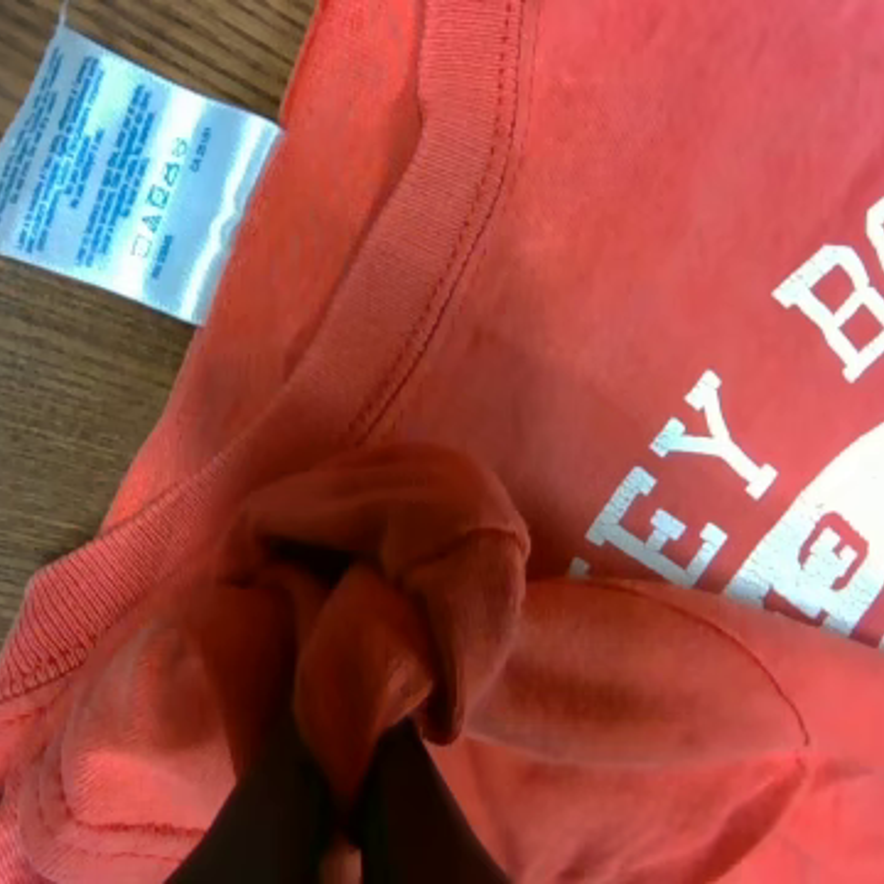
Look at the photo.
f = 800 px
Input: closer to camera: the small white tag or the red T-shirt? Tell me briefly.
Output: It looks like the small white tag is nearer.
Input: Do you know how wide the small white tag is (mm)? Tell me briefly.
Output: Close to 36 mm.
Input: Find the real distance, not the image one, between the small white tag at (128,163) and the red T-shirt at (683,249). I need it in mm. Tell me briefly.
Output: About 113 mm, straight-line.
